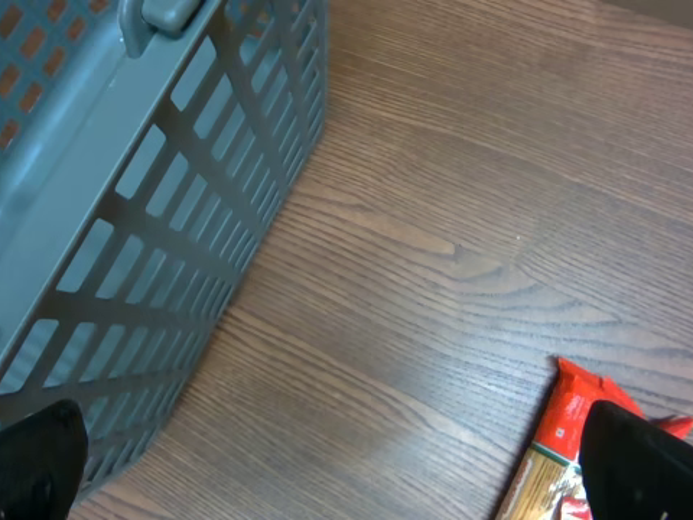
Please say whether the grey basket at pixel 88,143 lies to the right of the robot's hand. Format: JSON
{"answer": false}
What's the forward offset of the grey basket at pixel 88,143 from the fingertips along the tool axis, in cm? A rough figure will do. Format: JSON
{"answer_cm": 5}
